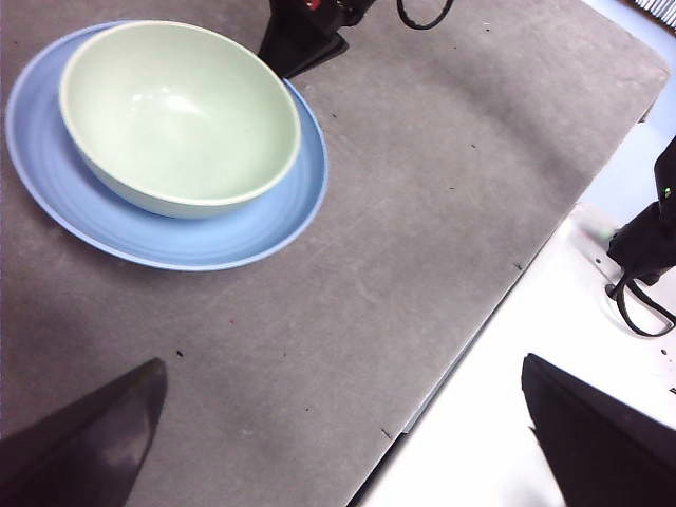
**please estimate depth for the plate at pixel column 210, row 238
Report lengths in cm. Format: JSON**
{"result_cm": 36.6}

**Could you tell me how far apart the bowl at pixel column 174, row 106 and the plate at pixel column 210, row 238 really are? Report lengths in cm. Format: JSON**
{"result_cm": 11.4}

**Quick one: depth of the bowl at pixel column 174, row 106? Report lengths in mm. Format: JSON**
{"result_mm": 387}

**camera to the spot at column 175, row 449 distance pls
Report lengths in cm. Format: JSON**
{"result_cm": 30.7}

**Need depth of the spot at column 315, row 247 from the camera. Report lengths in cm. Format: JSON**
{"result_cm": 41.6}

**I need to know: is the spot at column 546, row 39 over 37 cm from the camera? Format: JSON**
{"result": true}

